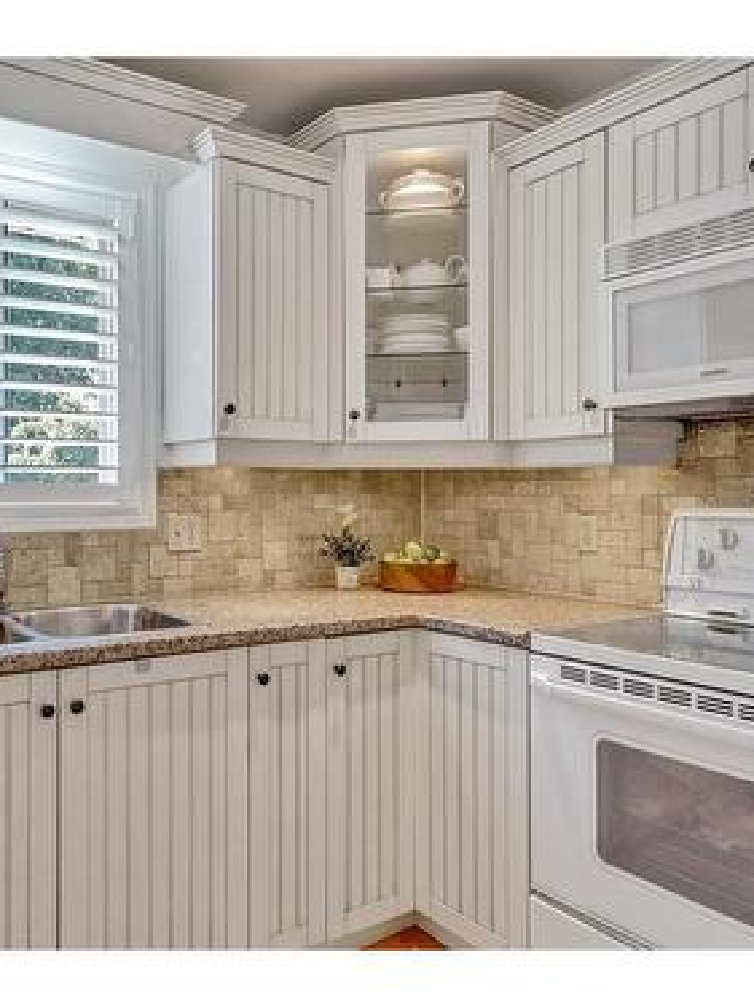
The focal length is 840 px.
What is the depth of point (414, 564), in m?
2.721
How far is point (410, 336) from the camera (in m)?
2.557
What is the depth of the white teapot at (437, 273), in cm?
254.9
